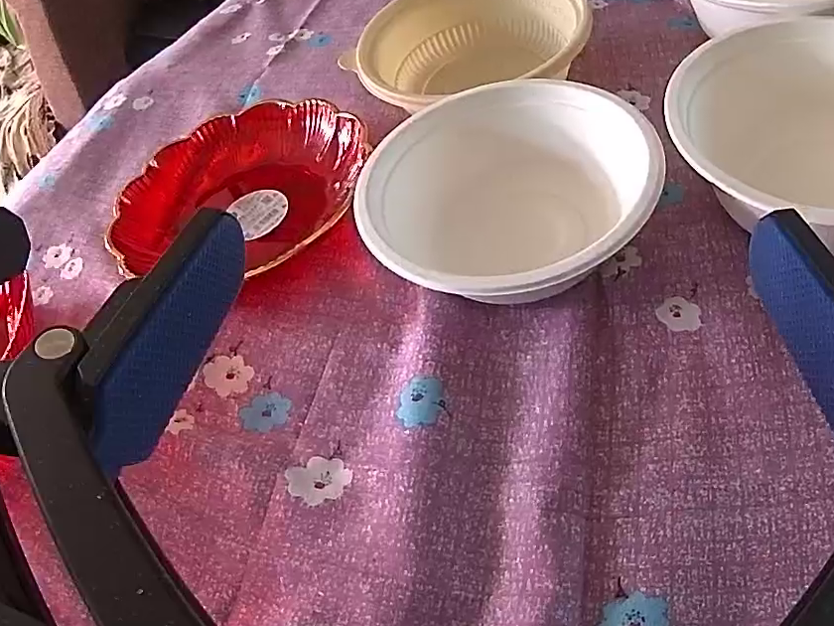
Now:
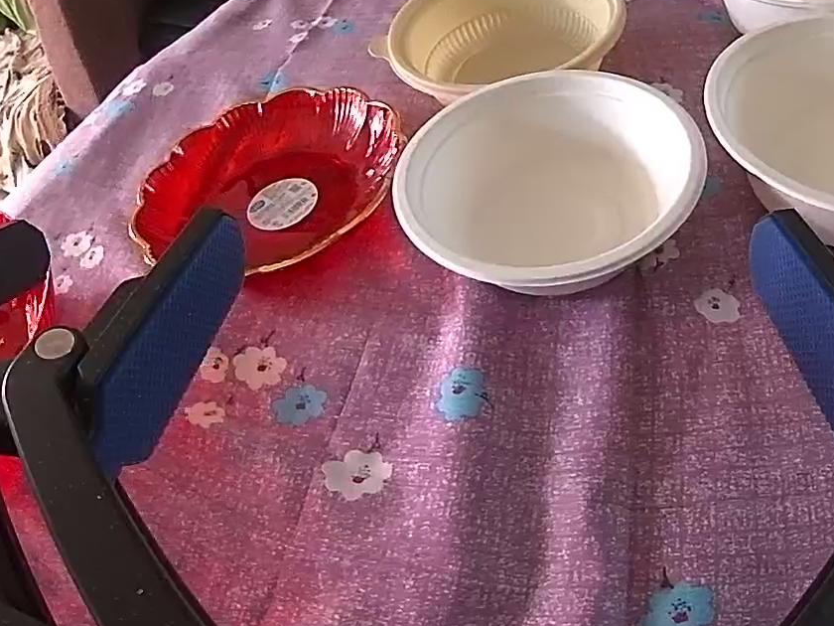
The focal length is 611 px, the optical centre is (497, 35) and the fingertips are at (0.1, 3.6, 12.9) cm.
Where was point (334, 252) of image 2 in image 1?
[301, 262]
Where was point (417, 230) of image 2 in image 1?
[376, 241]
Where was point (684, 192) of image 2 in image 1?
[641, 199]
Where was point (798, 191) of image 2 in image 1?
[759, 199]
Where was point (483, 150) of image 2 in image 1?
[445, 161]
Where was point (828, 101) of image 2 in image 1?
[796, 106]
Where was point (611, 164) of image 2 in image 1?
[573, 172]
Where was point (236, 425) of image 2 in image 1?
[205, 432]
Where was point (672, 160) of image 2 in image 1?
[632, 168]
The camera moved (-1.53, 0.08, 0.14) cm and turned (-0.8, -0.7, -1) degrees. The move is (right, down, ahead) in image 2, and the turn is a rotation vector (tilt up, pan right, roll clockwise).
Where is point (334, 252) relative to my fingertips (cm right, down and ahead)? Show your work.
In image 1: (301, 262)
Lens distortion: too large to triangulate
Estimated depth ≈ 28.2 cm
Right of the camera ≈ -8.1 cm
Down from the camera ≈ 10.8 cm
Offset = (right, down, depth) − fingertips = (-8.1, 10.8, 28.2) − (0.1, 3.6, 12.9) = (-8.2, 7.2, 15.3) cm
Between the fingers? no
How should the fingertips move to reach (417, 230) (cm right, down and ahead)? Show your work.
In image 1: (376, 241)
Lens distortion: too large to triangulate
Estimated depth ≈ 22.8 cm
Right of the camera ≈ -3.1 cm
Down from the camera ≈ 7.6 cm
Offset = (right, down, depth) − fingertips = (-3.1, 7.6, 22.8) − (0.1, 3.6, 12.9) = (-3.2, 4.0, 9.9) cm
Between the fingers? no
